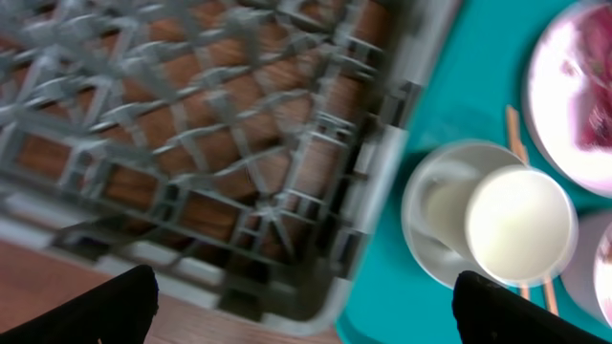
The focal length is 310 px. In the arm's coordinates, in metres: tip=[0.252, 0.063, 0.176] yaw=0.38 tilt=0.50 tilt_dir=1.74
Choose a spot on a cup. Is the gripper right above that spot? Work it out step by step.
Cup: at (522, 225)
Spot straight below the gripper: (283, 217)
Error right in the image ≈ 0.157 m
Error up in the image ≈ 0.004 m
Image right, in the arm's axes = (cos(yaw), sin(yaw)) = (cos(0.38), sin(0.38)) = (0.929, 0.371)
Image up, in the arm's axes = (-sin(yaw), cos(yaw)) = (-0.371, 0.929)
Move = error right * image right + error up * image up = 0.157 * (0.929, 0.371) + 0.004 * (-0.371, 0.929) = (0.144, 0.062) m
Goal = tip + move = (0.252, 0.063) + (0.144, 0.062) = (0.396, 0.125) m
Length of the move = sqrt(0.144^2 + 0.062^2) = 0.157 m
Lined up (within 0.02 m)? 0.157 >= 0.02, so no
